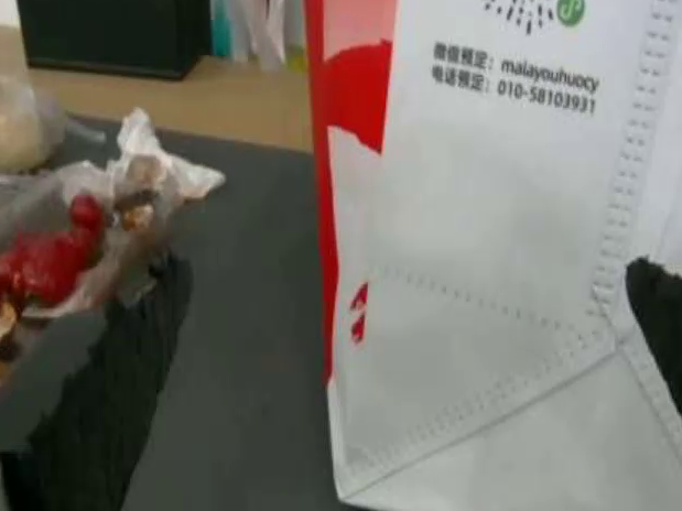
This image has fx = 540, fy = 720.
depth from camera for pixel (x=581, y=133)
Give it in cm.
I'd say 18.2 cm.
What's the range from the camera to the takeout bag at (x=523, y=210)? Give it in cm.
Approximately 19.4 cm.
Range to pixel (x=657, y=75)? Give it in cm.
Pixel (x=657, y=75) sits about 17.2 cm away.
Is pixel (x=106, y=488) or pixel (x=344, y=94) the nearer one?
Pixel (x=106, y=488) is in front.
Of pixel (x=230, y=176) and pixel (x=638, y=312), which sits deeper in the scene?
Pixel (x=230, y=176) lies farther out.
